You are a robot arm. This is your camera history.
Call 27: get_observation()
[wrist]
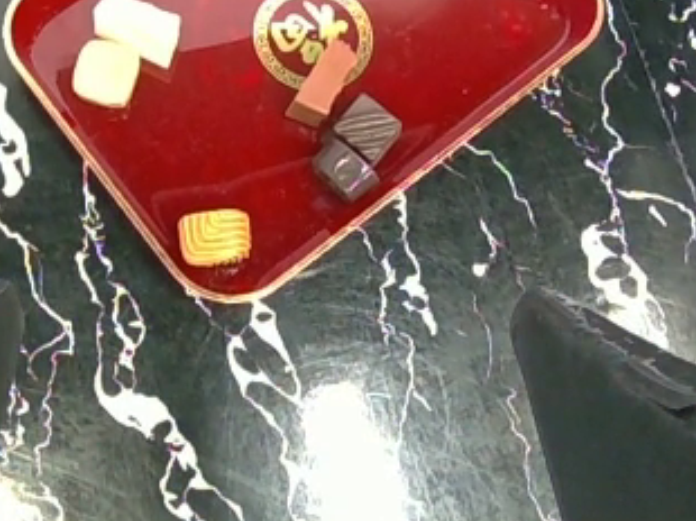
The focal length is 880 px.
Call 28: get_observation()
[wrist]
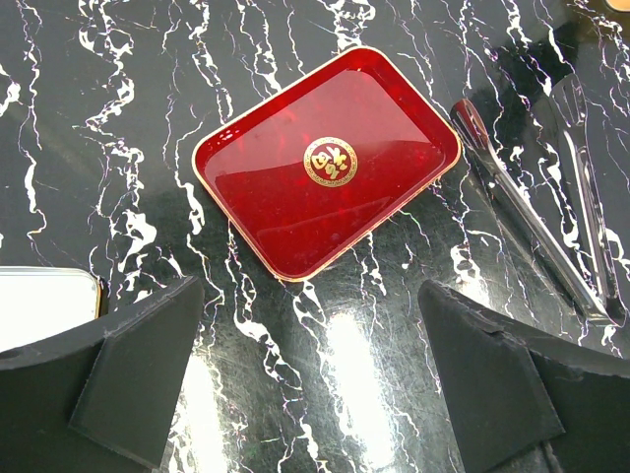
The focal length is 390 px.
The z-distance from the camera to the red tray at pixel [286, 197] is 14.9 inches.
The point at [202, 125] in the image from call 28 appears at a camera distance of 15.3 inches.
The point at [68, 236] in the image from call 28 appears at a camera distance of 13.7 inches.
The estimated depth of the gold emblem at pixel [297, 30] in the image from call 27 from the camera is 15.5 inches.
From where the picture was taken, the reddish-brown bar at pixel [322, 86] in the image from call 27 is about 14.5 inches away.
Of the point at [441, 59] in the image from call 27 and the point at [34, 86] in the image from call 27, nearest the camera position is the point at [34, 86] in the image from call 27.
